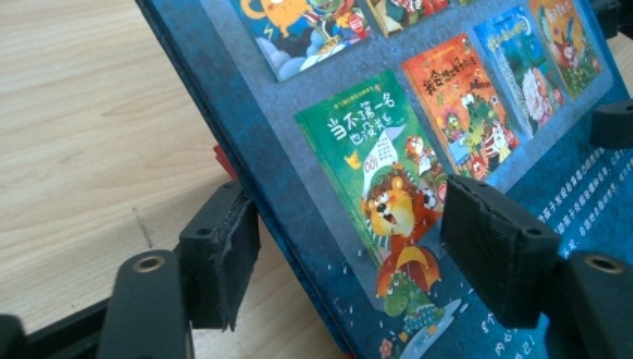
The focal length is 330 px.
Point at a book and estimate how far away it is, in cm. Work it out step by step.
Pixel: (471, 121)
Endpoints: (433, 48), (496, 168)
Apparent size = √((496 − 433)² + (168 − 48)²) = 136 px
True size ≈ 5.0 cm
Depth = focal length × true size ÷ apparent size = 330 × 5.0 ÷ 136 = 12.1 cm
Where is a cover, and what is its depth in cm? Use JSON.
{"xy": [566, 177], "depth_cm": 15.1}
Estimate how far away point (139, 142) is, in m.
0.223
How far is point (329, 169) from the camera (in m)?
0.085
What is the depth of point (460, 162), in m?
0.108
